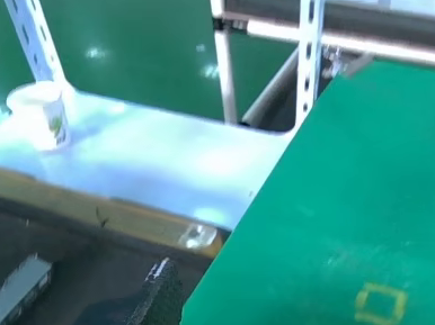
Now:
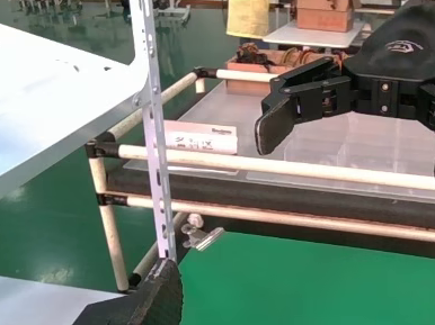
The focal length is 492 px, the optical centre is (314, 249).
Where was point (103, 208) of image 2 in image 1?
[218, 35]
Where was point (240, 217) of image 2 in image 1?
[382, 51]
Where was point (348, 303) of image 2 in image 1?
out of view
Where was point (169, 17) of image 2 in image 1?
out of view
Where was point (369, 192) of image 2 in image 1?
out of view
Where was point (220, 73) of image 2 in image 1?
out of view
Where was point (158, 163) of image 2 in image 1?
out of view
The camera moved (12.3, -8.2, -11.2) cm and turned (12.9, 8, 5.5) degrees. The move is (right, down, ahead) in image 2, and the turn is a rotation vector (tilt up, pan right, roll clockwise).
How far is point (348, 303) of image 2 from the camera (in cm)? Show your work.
Match in image 1: out of view, so can't triangulate
Estimated depth ≈ 71.5 cm
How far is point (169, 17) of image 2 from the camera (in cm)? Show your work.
Match in image 1: out of view, so can't triangulate
Estimated depth ≈ 520.6 cm
